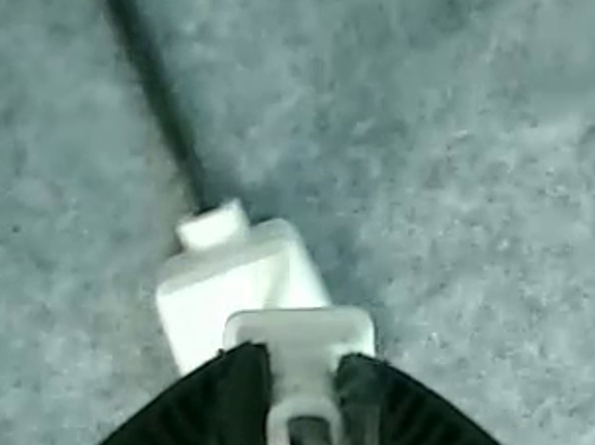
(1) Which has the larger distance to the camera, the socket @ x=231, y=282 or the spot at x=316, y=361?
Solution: the socket @ x=231, y=282
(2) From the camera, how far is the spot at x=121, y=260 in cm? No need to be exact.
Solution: 18 cm
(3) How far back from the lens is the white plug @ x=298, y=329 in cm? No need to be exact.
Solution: 14 cm
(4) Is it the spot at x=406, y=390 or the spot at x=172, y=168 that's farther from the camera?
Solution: the spot at x=172, y=168
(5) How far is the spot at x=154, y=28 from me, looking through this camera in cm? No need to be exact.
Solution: 16 cm
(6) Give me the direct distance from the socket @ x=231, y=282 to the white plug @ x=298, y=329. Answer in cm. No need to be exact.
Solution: 3 cm
